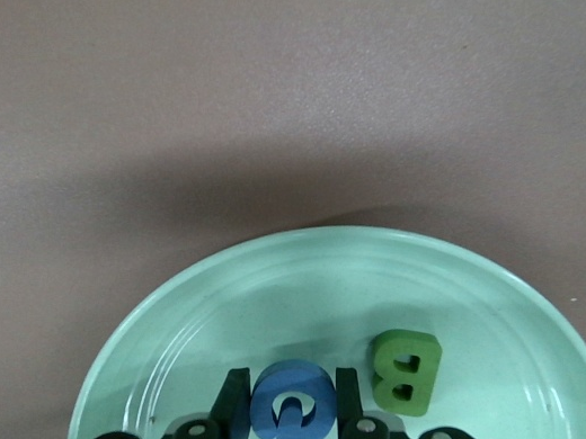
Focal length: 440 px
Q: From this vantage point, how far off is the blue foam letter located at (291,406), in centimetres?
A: 14.7
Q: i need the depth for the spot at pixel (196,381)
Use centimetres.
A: 17.2
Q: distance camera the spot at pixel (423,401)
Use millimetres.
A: 160
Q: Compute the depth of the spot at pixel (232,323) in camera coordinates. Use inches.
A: 6.6
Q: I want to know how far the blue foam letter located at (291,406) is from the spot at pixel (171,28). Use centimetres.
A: 13.6
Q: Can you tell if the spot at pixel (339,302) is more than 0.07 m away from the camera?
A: Yes
